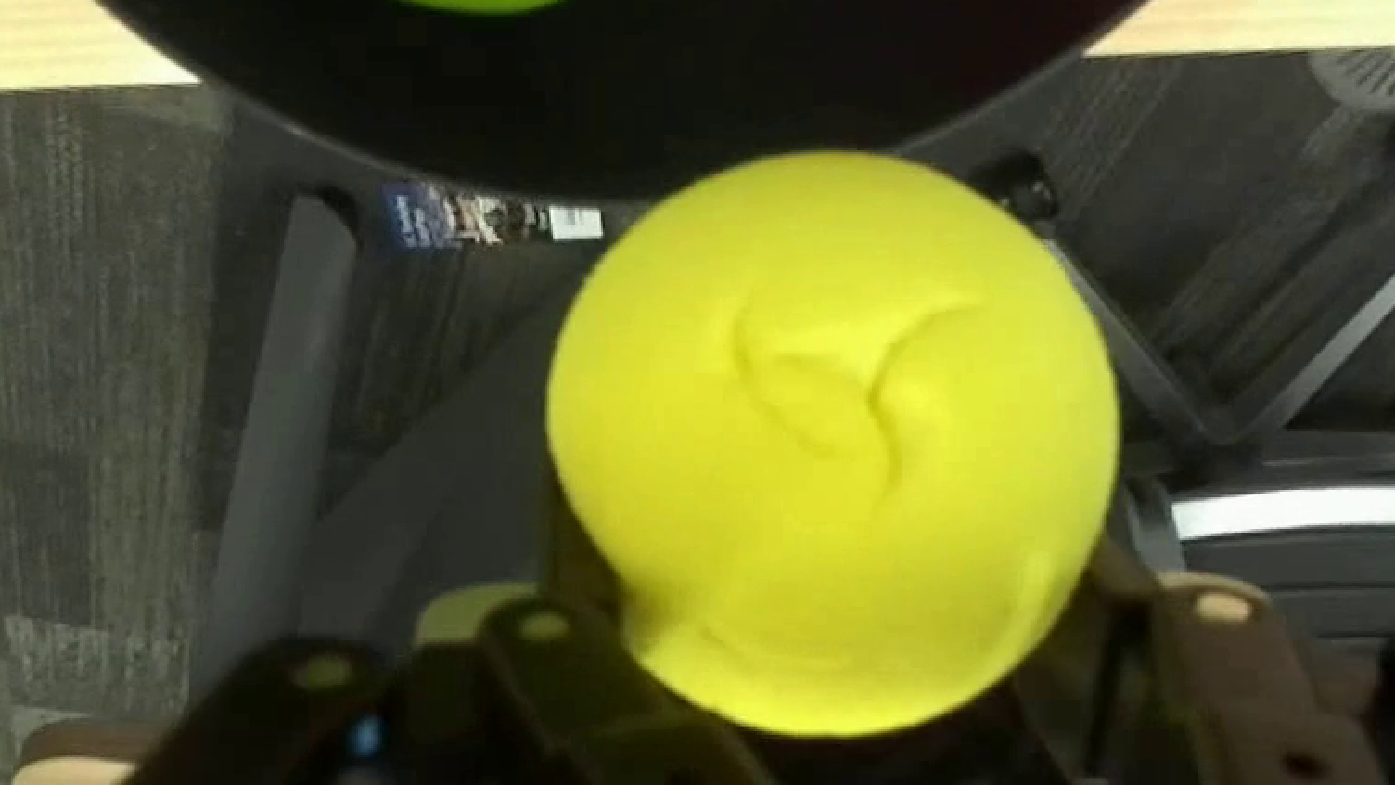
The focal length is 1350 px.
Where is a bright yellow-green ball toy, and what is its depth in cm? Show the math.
Location: (831, 388)
Edges: (732, 172), (954, 707)
Apparent size = sqrt((954 - 732)**2 + (707 - 172)**2) = 579 px
True size ~ 6.4 cm
Depth = focal length * true size / apparent size = 1350 * 6.4 / 579 = 14.9 cm
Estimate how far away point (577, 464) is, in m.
0.148
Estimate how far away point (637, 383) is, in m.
0.147
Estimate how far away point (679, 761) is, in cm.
9.7
